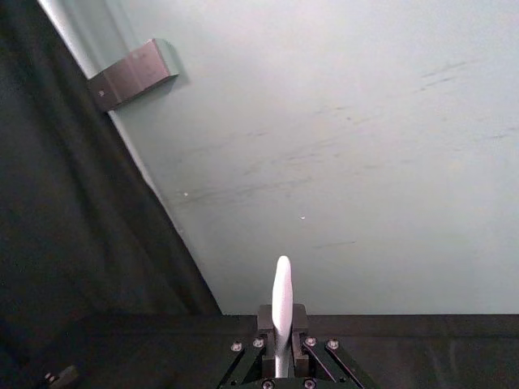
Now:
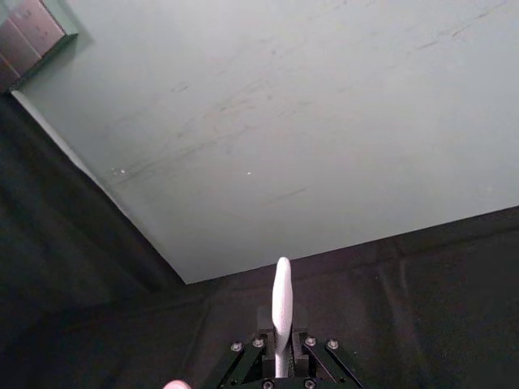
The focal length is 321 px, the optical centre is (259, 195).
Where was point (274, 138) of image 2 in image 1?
[333, 192]
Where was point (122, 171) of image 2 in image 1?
[185, 194]
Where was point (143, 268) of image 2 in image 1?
[184, 285]
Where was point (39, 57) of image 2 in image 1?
[142, 89]
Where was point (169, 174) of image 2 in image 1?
[228, 205]
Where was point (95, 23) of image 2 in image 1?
[195, 69]
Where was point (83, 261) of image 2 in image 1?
[134, 268]
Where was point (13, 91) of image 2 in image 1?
[110, 111]
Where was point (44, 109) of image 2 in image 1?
[131, 130]
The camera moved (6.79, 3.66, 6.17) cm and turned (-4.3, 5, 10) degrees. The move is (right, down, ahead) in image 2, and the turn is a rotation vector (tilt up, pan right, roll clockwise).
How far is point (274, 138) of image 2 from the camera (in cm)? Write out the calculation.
Same point in image 1: (333, 192)
Lens distortion: small
Without the rotation = (333, 192) rotated by (4.3, -5, -10) degrees = (301, 158)
Disparity in x = 301 − 274 = 27 px
Pixels from centre = 301 − 259 = 42 px
Depth = (focal length × move right − pixels from centre × move ahead) / disparity = (321 × 6.79 − 42 × 6.17) / 27 = (2179.59 − 259.14) / 27 = 1920.45 / 27 = 71.1 cm
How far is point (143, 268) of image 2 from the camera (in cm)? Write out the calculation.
Same point in image 1: (184, 285)
Lens distortion: small
Without the rotation = (184, 285) rotated by (4.3, -5, -10) degrees = (171, 275)
Disparity in x = 171 − 143 = 28 px
Pixels from centre = 171 − 259 = -88 px
Depth = (focal length × move right − pixels from centre × move ahead) / disparity = (321 × 6.79 − (-88) × 6.17) / 28 = (2179.59 − (-542.96)) / 28 = 2722.55 / 28 = 97.2 cm
